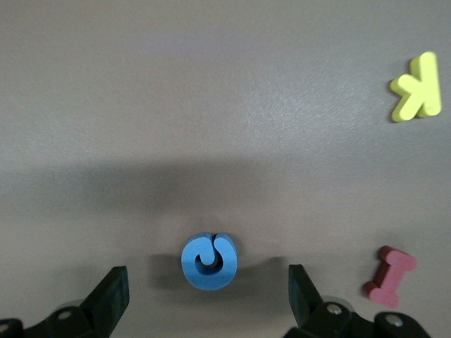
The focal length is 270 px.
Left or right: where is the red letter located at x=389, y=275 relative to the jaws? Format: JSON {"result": "right"}
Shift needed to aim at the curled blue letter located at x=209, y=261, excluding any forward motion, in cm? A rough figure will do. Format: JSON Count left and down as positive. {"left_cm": 0, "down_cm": -1}
